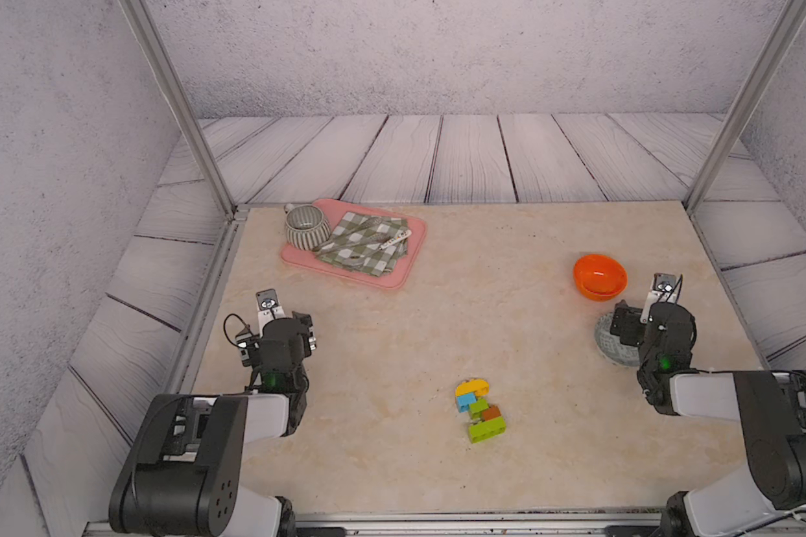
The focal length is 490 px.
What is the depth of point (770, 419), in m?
0.477
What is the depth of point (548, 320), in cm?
102.0
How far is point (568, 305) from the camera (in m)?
1.047
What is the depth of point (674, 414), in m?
0.687
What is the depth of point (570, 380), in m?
0.941
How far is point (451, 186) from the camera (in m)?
1.231
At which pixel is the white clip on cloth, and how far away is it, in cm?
(402, 235), 114.4 cm
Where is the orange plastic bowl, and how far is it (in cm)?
(600, 277), 105.8 cm
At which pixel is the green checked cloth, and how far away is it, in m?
(375, 245), 1.131 m
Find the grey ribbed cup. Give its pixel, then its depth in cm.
(308, 228), 109.1 cm
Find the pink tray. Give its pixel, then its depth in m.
(379, 247), 1.129 m
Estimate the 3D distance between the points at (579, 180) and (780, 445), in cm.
84.0
